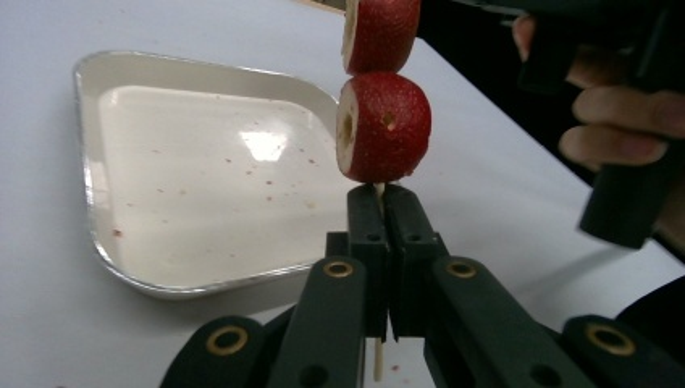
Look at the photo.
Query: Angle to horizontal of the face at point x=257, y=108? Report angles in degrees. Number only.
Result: 1
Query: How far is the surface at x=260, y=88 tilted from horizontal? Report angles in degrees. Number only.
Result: 69
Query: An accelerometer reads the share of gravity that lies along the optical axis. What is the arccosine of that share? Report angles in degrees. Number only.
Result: 52
